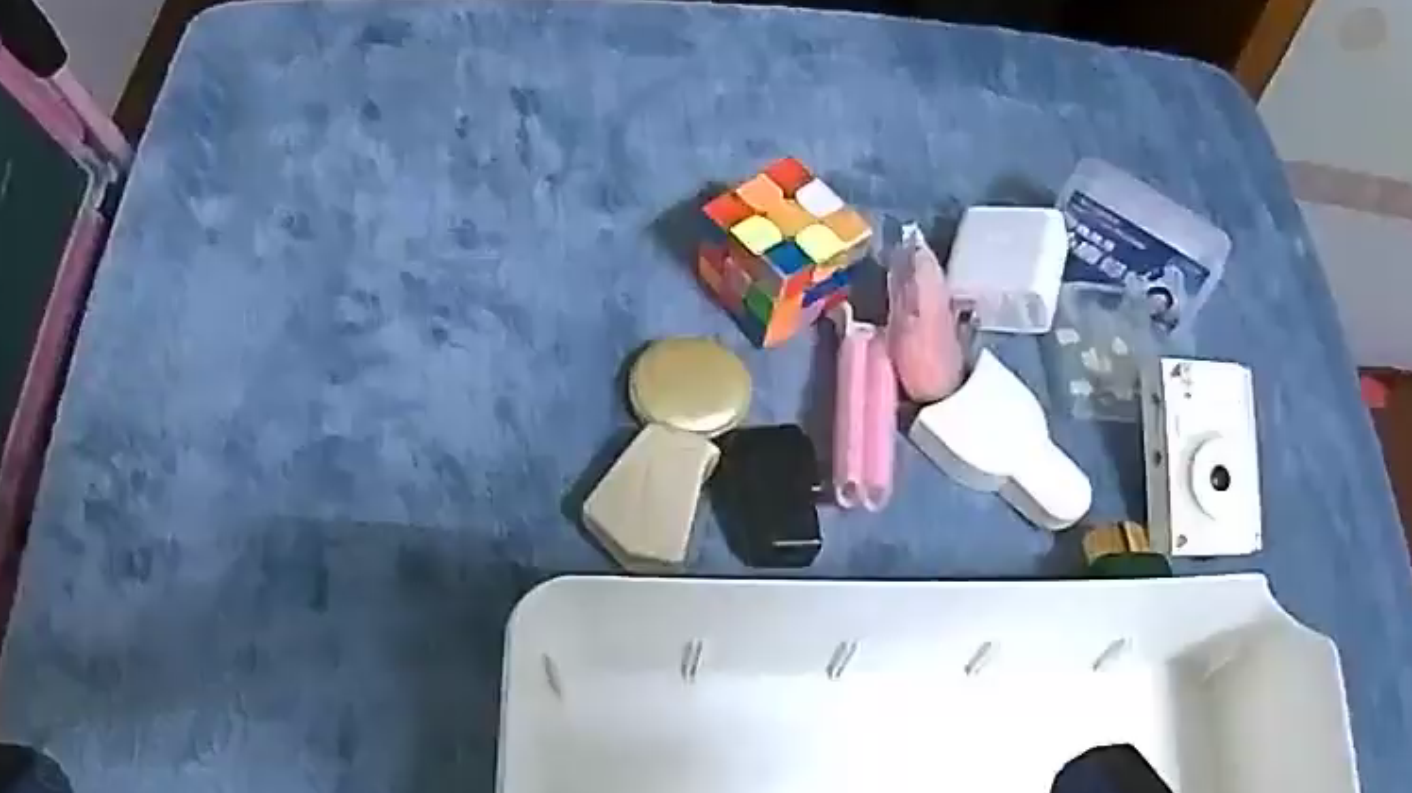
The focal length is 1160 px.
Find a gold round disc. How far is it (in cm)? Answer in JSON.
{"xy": [689, 386], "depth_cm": 49.4}
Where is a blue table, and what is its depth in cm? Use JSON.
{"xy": [321, 335], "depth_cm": 52.4}
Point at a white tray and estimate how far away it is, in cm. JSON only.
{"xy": [1284, 731], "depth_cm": 37.4}
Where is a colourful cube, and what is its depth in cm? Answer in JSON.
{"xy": [784, 250], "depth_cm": 48.2}
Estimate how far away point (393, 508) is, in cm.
48.1
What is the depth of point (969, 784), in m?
0.417
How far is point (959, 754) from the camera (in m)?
0.422
